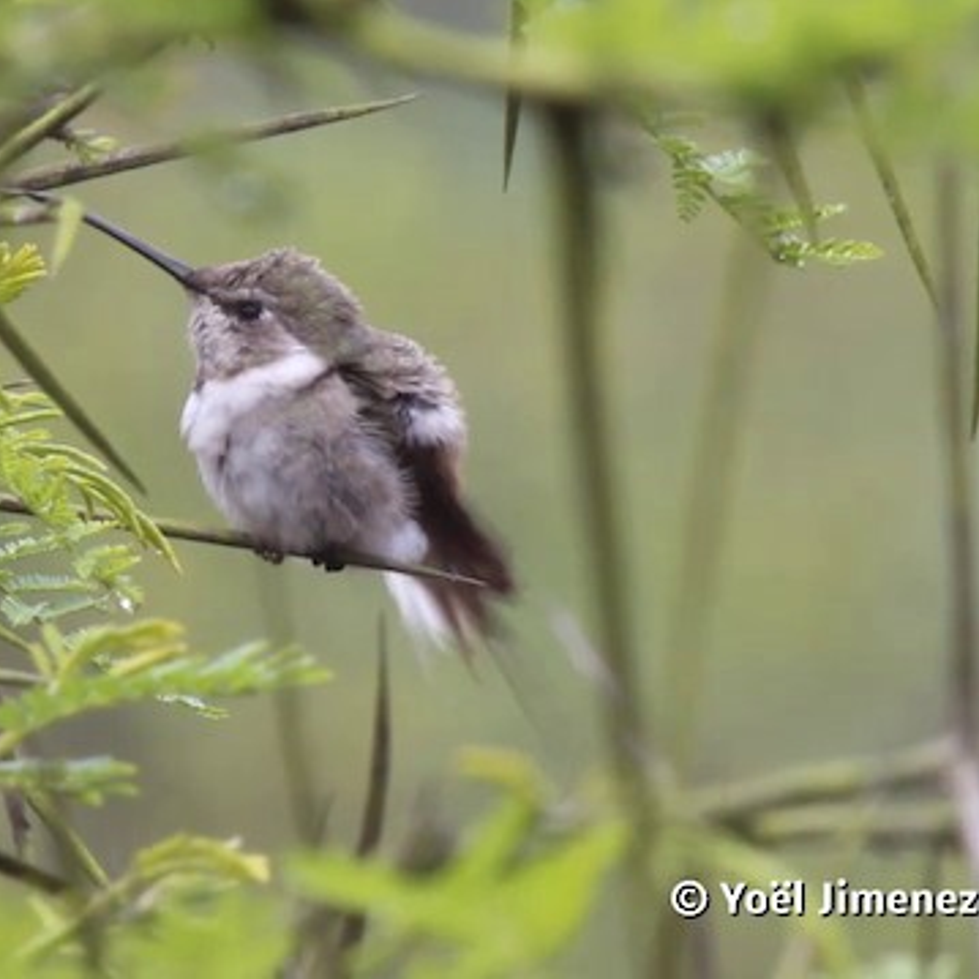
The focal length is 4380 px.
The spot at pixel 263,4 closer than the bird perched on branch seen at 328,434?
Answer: yes
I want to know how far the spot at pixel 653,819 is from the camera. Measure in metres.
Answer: 0.231 metres
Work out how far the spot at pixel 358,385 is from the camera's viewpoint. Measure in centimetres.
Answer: 53.4 centimetres
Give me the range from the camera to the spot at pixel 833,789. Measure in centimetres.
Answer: 23.8 centimetres
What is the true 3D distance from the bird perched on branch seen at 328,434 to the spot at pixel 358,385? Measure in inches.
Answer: 0.5 inches
